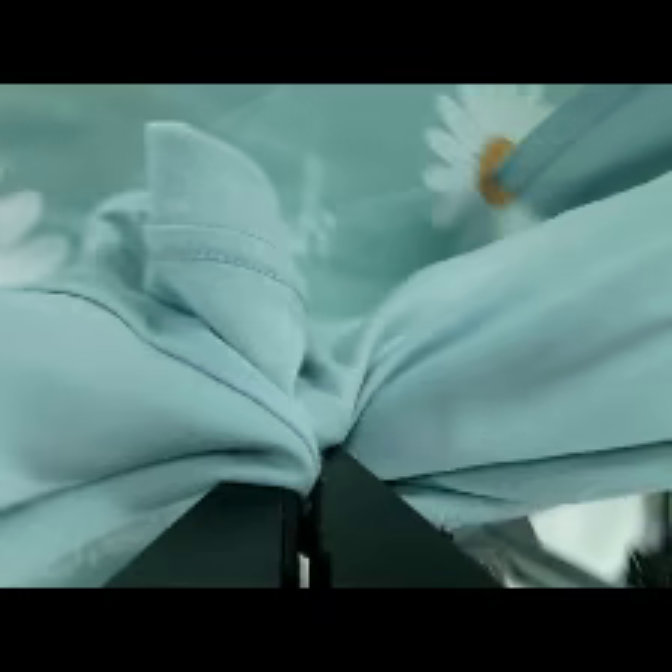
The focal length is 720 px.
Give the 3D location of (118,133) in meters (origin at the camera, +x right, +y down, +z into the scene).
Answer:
(-0.080, -0.088, 0.295)

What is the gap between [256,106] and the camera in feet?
1.083

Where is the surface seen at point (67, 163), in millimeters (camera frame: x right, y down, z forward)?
(-97, -73, 284)

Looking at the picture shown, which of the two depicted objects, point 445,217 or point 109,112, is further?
point 445,217

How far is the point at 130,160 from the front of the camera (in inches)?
11.75

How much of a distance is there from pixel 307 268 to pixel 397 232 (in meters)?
0.061

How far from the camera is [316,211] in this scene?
35.3 centimetres

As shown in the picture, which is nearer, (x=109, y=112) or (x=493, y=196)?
(x=109, y=112)

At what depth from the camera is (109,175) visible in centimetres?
29.4

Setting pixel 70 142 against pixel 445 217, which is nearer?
pixel 70 142

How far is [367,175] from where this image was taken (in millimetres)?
369

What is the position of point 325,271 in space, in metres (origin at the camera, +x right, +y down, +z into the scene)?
(0.006, -0.038, 0.359)

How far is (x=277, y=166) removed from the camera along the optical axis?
33.8cm

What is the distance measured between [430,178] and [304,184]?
0.273 feet

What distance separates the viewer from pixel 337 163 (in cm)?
35.7

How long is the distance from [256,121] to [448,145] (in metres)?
0.121

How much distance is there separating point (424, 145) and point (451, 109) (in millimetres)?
28

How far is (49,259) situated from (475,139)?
0.810ft

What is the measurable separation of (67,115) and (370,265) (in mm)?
163

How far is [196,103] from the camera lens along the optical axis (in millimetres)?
314

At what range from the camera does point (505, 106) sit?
417 mm
